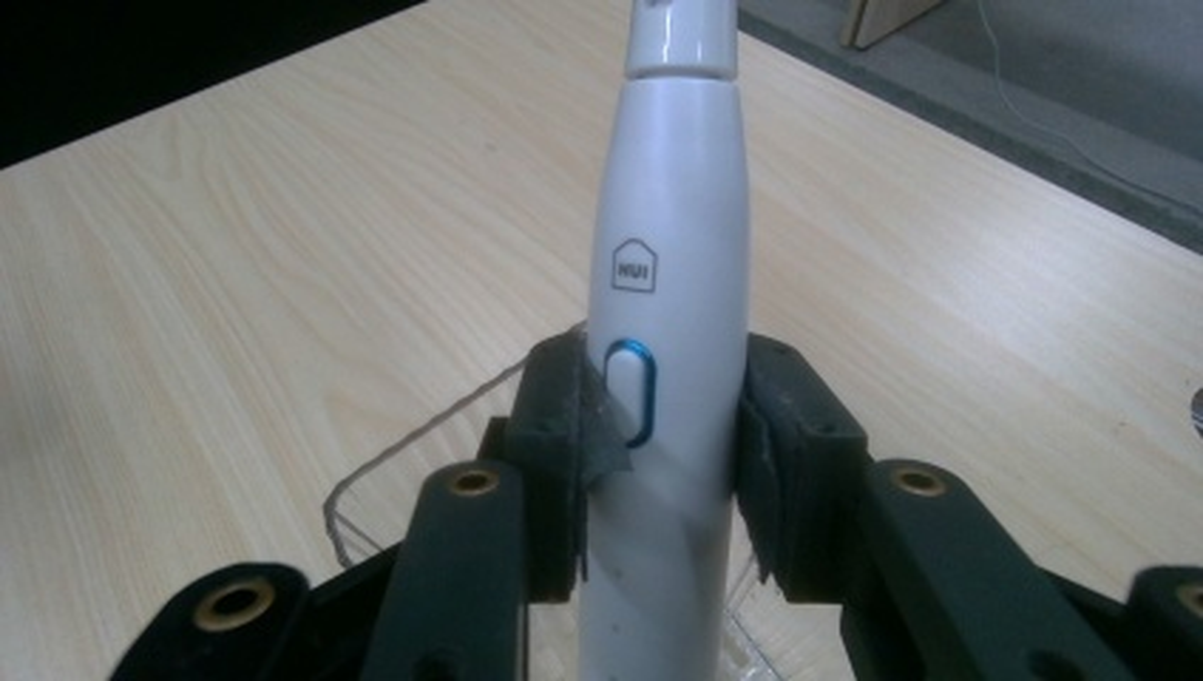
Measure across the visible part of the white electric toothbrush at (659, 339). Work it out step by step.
Actual size: about 2.3 cm
Opposite edges: (588, 338), (744, 342)
Size in the image = sqrt((744 - 588)^2 + (342 - 338)^2) = 156 px
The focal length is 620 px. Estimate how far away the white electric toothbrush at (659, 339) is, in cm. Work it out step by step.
Depth = focal length * actual size / size in the image = 620 * 2.3 / 156 = 9.1 cm
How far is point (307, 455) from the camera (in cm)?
24.9
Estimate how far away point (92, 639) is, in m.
0.21
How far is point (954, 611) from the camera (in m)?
0.05
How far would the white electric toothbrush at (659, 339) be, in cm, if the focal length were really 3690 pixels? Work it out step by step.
Depth = focal length * actual size / size in the image = 3690 * 2.3 / 156 = 54.4 cm
